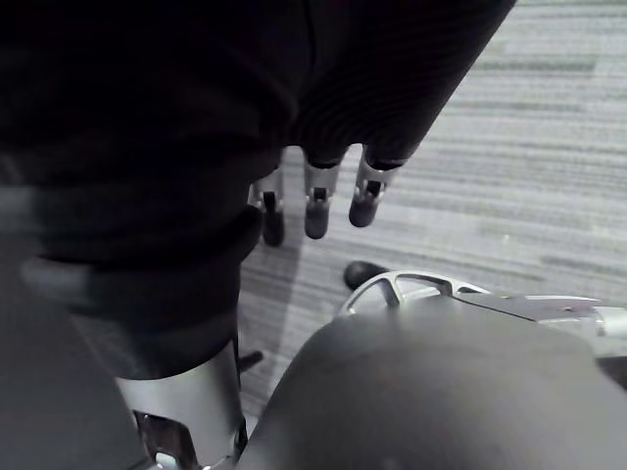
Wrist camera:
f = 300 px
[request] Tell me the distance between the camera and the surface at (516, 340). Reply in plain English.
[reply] I'd say 112 millimetres.
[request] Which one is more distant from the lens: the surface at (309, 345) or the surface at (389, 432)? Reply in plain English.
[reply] The surface at (309, 345) is more distant.
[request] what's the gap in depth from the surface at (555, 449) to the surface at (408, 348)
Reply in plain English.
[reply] Something like 37 millimetres.
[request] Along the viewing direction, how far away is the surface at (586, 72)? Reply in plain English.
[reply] Looks like 468 millimetres.
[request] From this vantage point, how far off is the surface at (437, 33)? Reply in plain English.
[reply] Its depth is about 62 millimetres.
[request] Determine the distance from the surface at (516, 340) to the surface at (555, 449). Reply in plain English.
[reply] Estimated: 48 millimetres.
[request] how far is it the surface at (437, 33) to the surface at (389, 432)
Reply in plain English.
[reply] My estimate is 95 millimetres.
